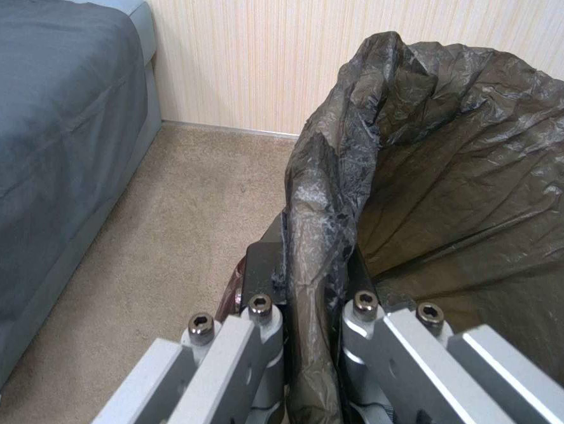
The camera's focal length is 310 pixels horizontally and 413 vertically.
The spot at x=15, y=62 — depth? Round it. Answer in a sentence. From the viewpoint of this photo, the spot at x=15, y=62 is 20 in away.
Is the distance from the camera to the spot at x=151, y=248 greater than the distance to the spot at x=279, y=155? no
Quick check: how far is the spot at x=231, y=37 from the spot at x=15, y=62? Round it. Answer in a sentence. The direct distance between the spot at x=231, y=37 and the spot at x=15, y=62 works out to 19 in.
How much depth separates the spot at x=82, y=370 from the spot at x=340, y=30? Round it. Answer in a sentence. The depth of the spot at x=340, y=30 exceeds that of the spot at x=82, y=370 by 10 in.
